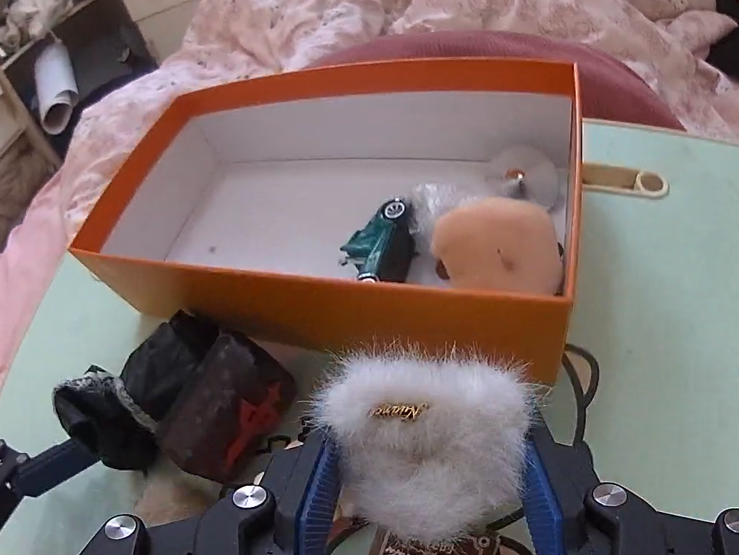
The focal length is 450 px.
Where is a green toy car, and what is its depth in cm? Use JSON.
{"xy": [379, 243], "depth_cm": 20.9}
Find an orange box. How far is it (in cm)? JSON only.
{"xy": [353, 301], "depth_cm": 15.0}
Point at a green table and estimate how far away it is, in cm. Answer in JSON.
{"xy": [718, 251], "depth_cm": 19.8}
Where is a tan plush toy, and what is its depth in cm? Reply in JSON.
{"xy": [495, 251], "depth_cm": 17.6}
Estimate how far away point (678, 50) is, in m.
0.510
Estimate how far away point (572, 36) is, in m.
0.495
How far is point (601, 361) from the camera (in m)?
0.182
